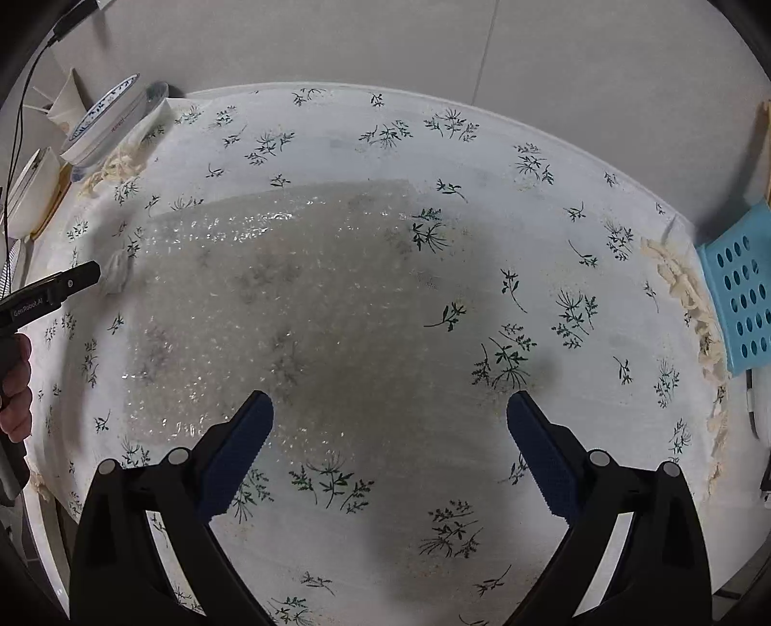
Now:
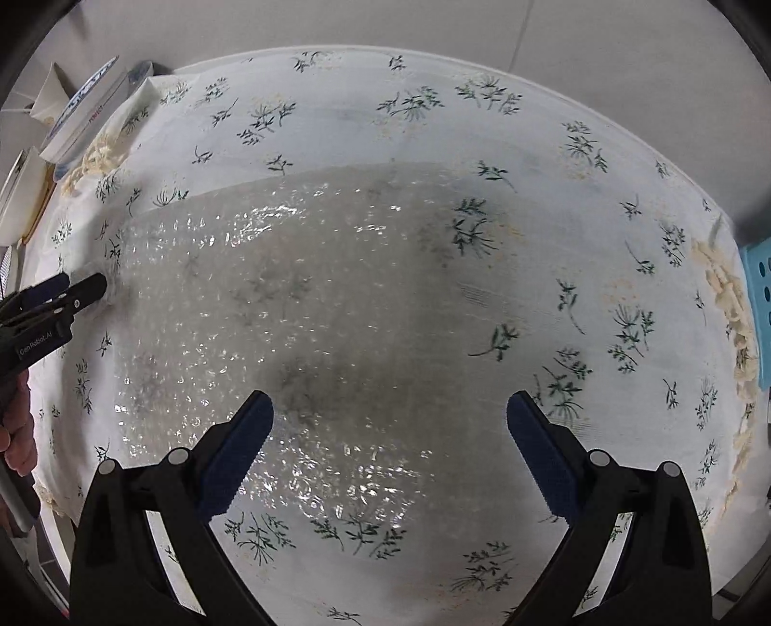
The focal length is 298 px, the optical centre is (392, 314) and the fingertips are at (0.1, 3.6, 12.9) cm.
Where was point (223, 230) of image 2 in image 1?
[233, 229]
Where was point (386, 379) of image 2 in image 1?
[357, 344]
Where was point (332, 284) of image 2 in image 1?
[317, 270]
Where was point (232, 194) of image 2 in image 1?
[240, 202]
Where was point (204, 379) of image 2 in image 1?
[208, 345]
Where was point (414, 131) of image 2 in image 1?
[387, 156]
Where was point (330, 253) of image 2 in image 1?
[317, 247]
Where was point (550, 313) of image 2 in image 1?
[494, 295]
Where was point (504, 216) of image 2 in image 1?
[456, 221]
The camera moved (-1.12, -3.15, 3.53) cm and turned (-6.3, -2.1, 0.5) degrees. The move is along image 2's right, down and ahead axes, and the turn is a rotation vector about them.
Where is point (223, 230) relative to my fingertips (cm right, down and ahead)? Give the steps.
Match in image 1: (233, 229)
Lens distortion: large, but it has little effect on this depth
With the camera's turn undone = (233, 229) rotated by (6.3, 2.1, -0.5) degrees = (240, 196)
Disparity in y = 196 − 230 = -34 px
Pixels from centre = 196 − 314 = -118 px
Depth = (focal length × move down − pixels from centre × move ahead) ÷ disparity = (298 × (-3.15) − (-118) × 3.53) ÷ (-34) = (-938.7 − (-416.54)) ÷ (-34) = -522.16 ÷ (-34) = 15.4 cm
Right of the camera ≈ -10.3 cm
Down from the camera ≈ -5.1 cm
Offset = (right, down, depth) − fingertips = (-10.3, -5.1, 15.4) − (0.1, 3.6, 12.9) = (-10.4, -8.7, 2.5) cm
Between the fingers? no
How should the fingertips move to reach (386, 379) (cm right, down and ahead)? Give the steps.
Match in image 1: (357, 344)
Lens distortion: small
With the camera's turn undone = (357, 344) rotated by (6.3, 2.1, -0.5) degrees = (368, 311)
Disparity in y = 311 − 379 = -68 px
Pixels from centre = 311 − 314 = -3 px
Depth = (focal length × move down − pixels from centre × move ahead) ÷ disparity = (298 × (-3.15) − (-3) × 3.53) ÷ (-68) = (-938.7 − (-10.59)) ÷ (-68) = -928.11 ÷ (-68) = 13.6 cm
Right of the camera = (x − centre x) × depth ÷ focal length = (386 − 392) × 13.6 ÷ 298 = -0.3 cm
Down from the camera = (y − centre y) × depth ÷ focal length = (379 − 314) × 13.6 ÷ 298 = 3.0 cm
Offset = (right, down, depth) − fingertips = (-0.3, 3.0, 13.6) − (0.1, 3.6, 12.9) = (-0.4, -0.6, 0.7) cm
Between the fingers? maybe
